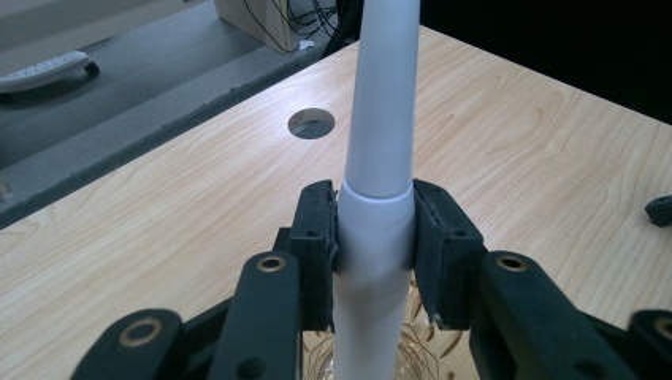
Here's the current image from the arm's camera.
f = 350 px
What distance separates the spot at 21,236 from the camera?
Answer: Estimated at 28.4 centimetres.
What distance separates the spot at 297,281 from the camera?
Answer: Estimated at 6.7 centimetres.
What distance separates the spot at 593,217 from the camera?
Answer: Estimated at 27.4 centimetres.
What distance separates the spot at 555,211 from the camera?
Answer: Estimated at 27.9 centimetres.
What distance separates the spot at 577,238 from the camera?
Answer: Estimated at 26.3 centimetres.
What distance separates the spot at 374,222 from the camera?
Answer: Estimated at 8.8 centimetres.
